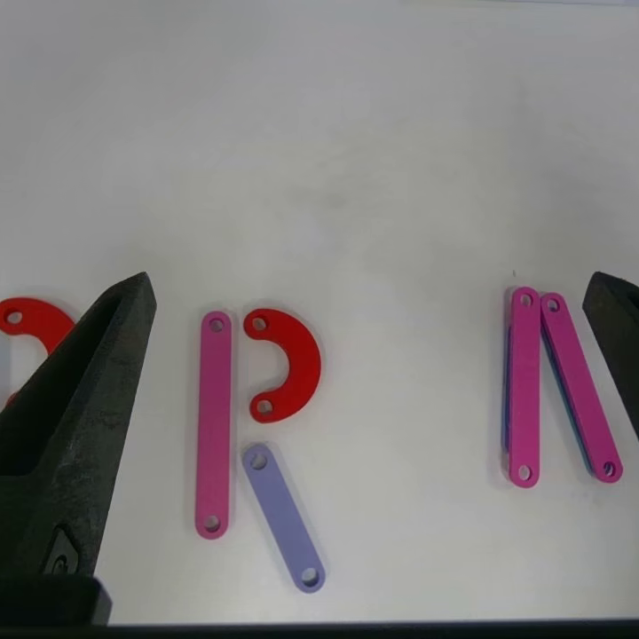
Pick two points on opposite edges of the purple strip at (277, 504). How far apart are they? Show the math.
Actual size: about 8.8 cm
Endpoints: (252, 446), (315, 591)
Size in the image = sqrt((315 - 252)^2 + (591 - 446)^2) = 158 px
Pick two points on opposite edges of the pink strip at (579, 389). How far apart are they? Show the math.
Actual size: about 12.9 cm
Endpoints: (547, 294), (611, 482)
Size in the image = sqrt((611 - 547)^2 + (482 - 294)^2) = 199 px
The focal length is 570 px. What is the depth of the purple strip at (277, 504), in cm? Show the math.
Depth = focal length * actual size / size in the image = 570 * 8.8 / 158 = 31.7 cm
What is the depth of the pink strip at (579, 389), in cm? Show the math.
Depth = focal length * actual size / size in the image = 570 * 12.9 / 199 = 36.9 cm
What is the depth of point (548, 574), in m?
0.355
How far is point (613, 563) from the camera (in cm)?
36.5
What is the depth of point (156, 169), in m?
0.364
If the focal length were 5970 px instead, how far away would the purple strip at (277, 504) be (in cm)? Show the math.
Depth = focal length * actual size / size in the image = 5970 * 8.8 / 158 = 332.5 cm
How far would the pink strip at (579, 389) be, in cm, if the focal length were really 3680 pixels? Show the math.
Depth = focal length * actual size / size in the image = 3680 * 12.9 / 199 = 238.6 cm
